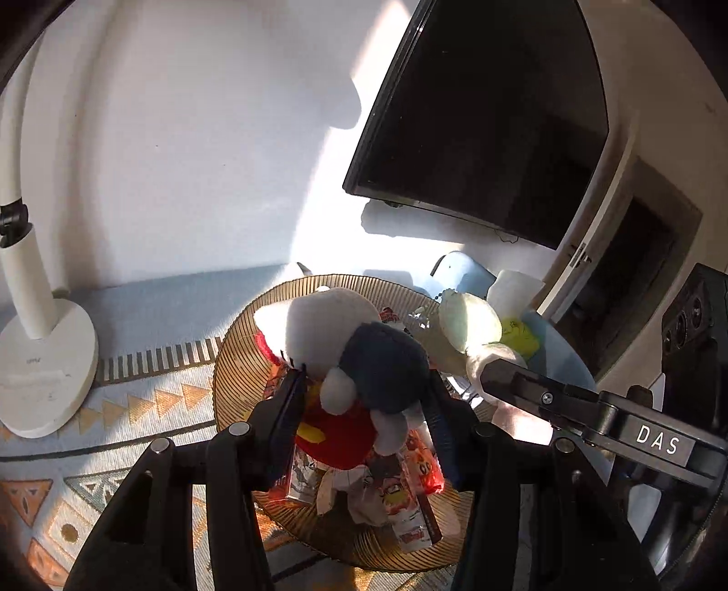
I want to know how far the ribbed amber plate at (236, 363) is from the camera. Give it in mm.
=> 173
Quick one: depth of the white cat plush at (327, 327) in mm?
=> 115
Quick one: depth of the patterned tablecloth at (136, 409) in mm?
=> 159
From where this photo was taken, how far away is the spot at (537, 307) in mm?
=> 1588
